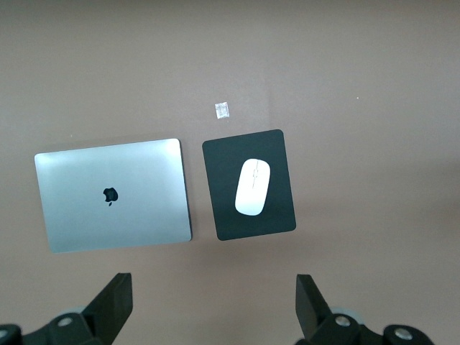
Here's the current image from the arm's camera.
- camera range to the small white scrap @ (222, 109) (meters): 0.56
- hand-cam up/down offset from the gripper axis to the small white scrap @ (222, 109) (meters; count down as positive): -0.16
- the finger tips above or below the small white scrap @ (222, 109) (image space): below
